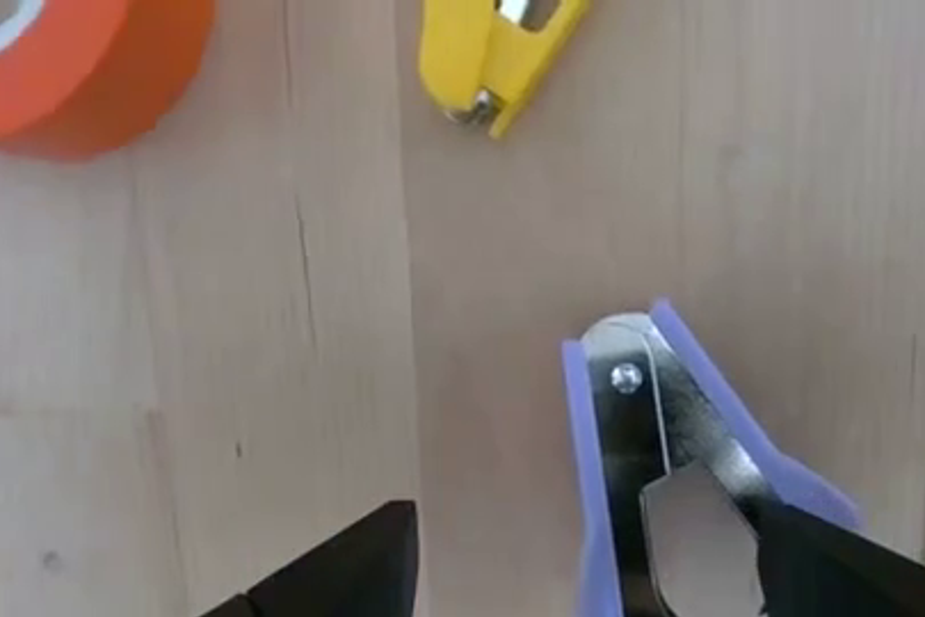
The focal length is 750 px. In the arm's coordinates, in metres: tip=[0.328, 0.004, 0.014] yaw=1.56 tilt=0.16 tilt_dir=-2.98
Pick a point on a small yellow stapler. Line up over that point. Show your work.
Small yellow stapler: at (487, 58)
Spot straight below the gripper: (592, 508)
Offset right in the image ≈ -0.017 m
Offset up in the image ≈ 0.068 m
Image right, in the arm's axes = (cos(yaw), sin(yaw)) = (cos(1.56), sin(1.56)) = (0.011, 1.000)
Image up, in the arm's axes = (-sin(yaw), cos(yaw)) = (-1.000, 0.011)
Move = offset right · image right + offset up · image up = -0.017 · (0.011, 1.000) + 0.068 · (-1.000, 0.011) = (-0.068, -0.016) m
New position = tip + move = (0.328, 0.004) + (-0.068, -0.016) = (0.260, -0.012) m
Length of the move = √((-0.068)² + (-0.016)²) = 0.070 m
Lined up to begin with (within 0.02 m)? 0.070 ≥ 0.02, so no
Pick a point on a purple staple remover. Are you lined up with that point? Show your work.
Purple staple remover: at (658, 412)
Spot straight below the gripper: (592, 508)
Offset right in the image ≈ 0.011 m
Offset up in the image ≈ 0.015 m
Image right, in the arm's axes = (cos(yaw), sin(yaw)) = (cos(1.56), sin(1.56)) = (0.011, 1.000)
Image up, in the arm's axes = (-sin(yaw), cos(yaw)) = (-1.000, 0.011)
Move = offset right · image right + offset up · image up = 0.011 · (0.011, 1.000) + 0.015 · (-1.000, 0.011) = (-0.015, 0.011) m
New position = tip + move = (0.328, 0.004) + (-0.015, 0.011) = (0.313, 0.015) m
Length of the move = √((-0.015)² + 0.011²) = 0.019 m
Lined up (within 0.02 m)? 0.019 < 0.02, so yes
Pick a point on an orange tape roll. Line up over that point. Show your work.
Orange tape roll: at (69, 78)
Spot straight below the gripper: (592, 508)
Offset right in the image ≈ -0.074 m
Offset up in the image ≈ 0.064 m
Image right, in the arm's axes = (cos(yaw), sin(yaw)) = (cos(1.56), sin(1.56)) = (0.011, 1.000)
Image up, in the arm's axes = (-sin(yaw), cos(yaw)) = (-1.000, 0.011)
Move = offset right · image right + offset up · image up = -0.074 · (0.011, 1.000) + 0.064 · (-1.000, 0.011) = (-0.065, -0.073) m
New position = tip + move = (0.328, 0.004) + (-0.065, -0.073) = (0.263, -0.069) m
Length of the move = √((-0.065)² + (-0.073)²) = 0.098 m
Lined up to begin with (within 0.02 m)? 0.098 ≥ 0.02, so no
